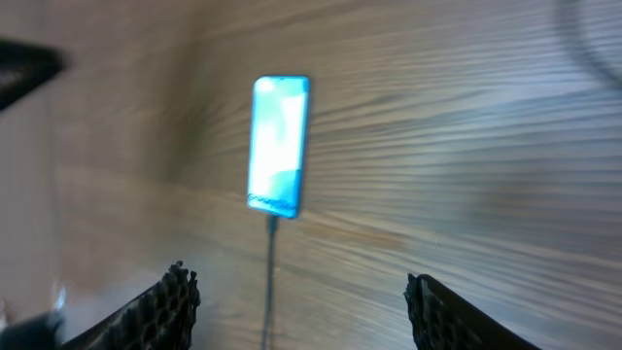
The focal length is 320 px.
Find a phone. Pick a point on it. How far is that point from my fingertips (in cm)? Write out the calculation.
Where the fingertips would meet: at (307, 289), depth ~ 9.5 cm
Phone: at (279, 91), depth ~ 35.4 cm
Forward = object depth - fingertip depth = 35.4 - 9.5 = 25.9 cm
Right of the fingertips ~ -3.2 cm
Down from the fingertips ~ -12.7 cm
Distance = sqrt(forward**2 + right**2 + down**2) = sqrt(25.9**2 + (-3.2)**2 + (-12.7)**2) = 29.0 cm
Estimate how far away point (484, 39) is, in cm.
24.7
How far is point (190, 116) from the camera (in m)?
0.46
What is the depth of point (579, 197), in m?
0.22
